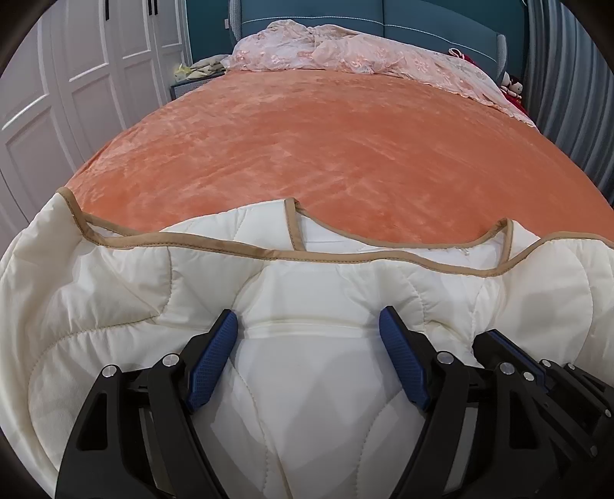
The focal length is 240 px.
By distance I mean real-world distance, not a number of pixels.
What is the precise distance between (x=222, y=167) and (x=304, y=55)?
0.988 meters

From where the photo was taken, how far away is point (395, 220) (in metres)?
0.182

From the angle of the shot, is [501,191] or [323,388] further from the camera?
[501,191]

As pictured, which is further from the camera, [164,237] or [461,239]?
[461,239]

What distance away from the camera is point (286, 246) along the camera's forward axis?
0.143m

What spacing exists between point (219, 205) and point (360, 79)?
2.537 feet

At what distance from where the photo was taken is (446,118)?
0.399 meters

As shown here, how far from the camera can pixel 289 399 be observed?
0.088 metres

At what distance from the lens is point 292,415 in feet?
0.273

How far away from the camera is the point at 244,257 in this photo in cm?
12.8

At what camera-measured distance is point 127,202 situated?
0.205 metres

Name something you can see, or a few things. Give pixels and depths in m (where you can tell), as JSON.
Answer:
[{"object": "grey curtain", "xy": [567, 77]}, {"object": "orange plush blanket", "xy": [307, 146], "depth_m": 0.269}, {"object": "crumpled pink lace quilt", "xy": [345, 50]}, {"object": "cream quilted jacket", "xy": [307, 291], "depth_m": 0.123}, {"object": "blue headboard", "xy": [422, 19]}]

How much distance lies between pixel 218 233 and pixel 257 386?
94 millimetres

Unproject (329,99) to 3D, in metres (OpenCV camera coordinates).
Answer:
(0.051, -0.320, 0.426)

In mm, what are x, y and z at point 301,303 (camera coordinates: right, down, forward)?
(-2, 27, 119)

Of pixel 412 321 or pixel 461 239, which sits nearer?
pixel 412 321

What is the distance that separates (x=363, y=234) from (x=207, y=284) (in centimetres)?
11.4

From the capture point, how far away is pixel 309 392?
0.091 metres
